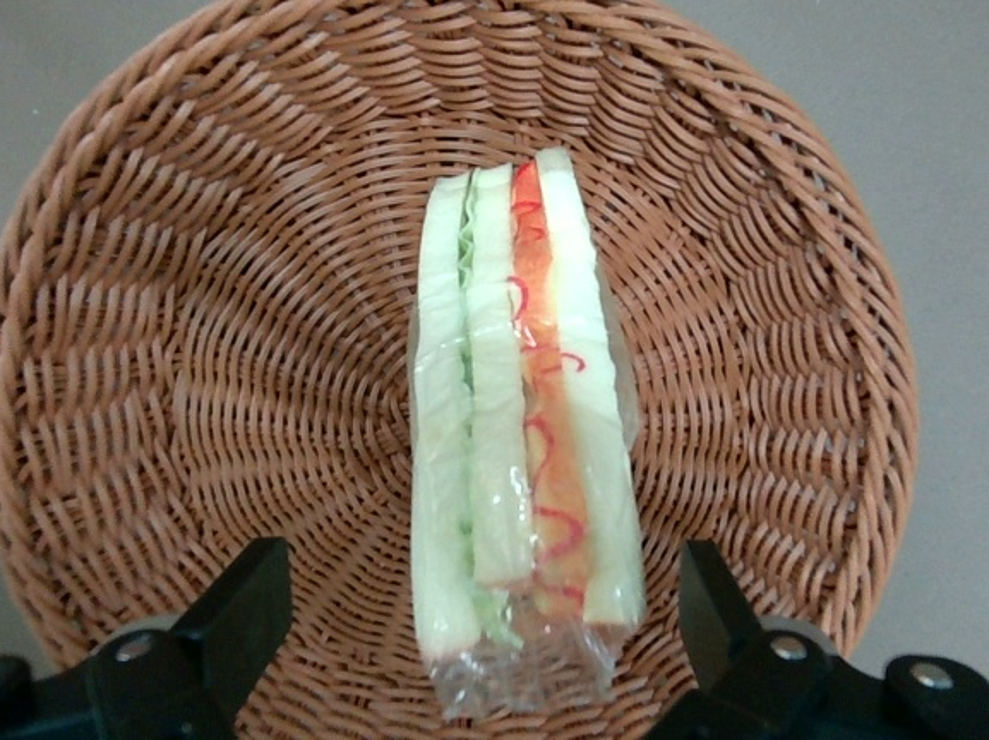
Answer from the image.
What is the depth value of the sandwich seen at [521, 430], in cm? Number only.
14.7
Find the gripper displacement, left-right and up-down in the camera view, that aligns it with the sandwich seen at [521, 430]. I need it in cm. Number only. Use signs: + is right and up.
[+0.8, +3.4]
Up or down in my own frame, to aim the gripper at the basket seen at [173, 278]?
up
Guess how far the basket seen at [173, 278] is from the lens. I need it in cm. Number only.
24.0
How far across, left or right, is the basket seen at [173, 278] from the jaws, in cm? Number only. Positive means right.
-12.0
